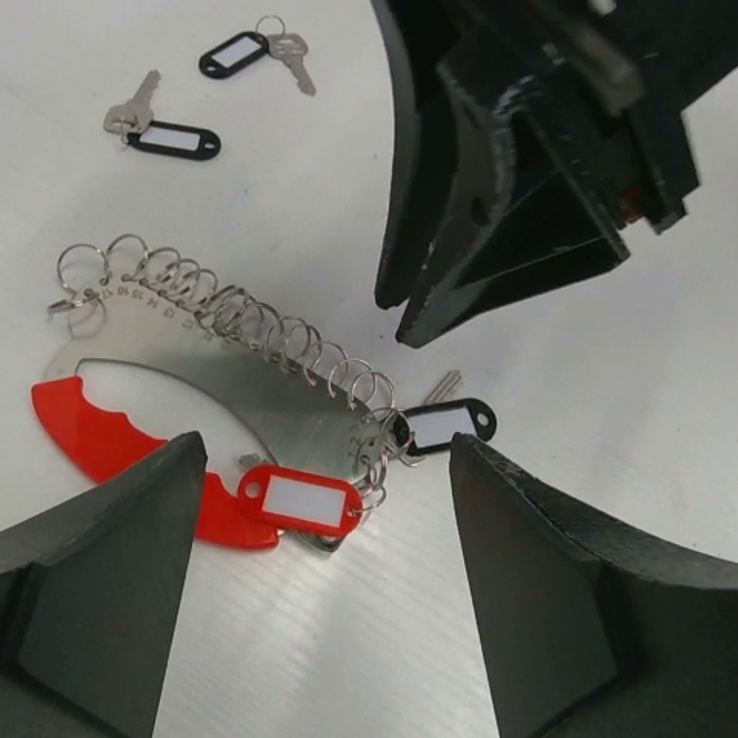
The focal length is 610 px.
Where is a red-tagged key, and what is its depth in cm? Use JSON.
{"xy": [285, 498], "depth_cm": 23.1}
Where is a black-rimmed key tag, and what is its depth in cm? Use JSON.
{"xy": [435, 423], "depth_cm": 26.5}
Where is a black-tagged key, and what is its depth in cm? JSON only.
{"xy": [246, 46], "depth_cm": 35.3}
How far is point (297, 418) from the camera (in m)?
0.26
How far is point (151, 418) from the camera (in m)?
0.25
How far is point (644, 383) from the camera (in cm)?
29.2
